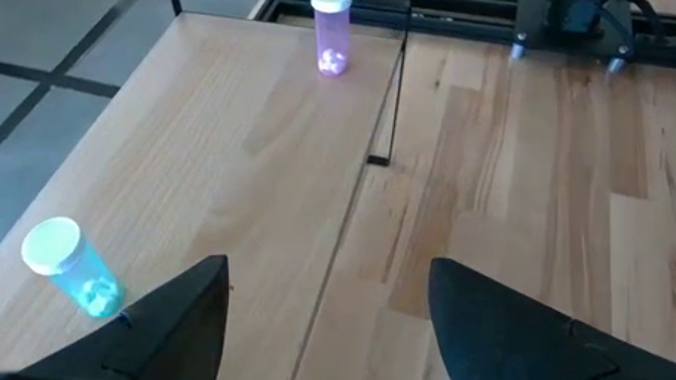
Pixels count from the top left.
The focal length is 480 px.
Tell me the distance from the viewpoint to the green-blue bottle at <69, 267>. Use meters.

0.203 m

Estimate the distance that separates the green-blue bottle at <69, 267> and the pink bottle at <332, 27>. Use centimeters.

22.9 cm

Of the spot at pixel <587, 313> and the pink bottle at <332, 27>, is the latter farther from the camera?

No

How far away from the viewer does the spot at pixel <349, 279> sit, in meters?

0.420 m

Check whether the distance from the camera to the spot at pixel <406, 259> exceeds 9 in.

Yes

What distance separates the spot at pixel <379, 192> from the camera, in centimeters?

47.6 cm

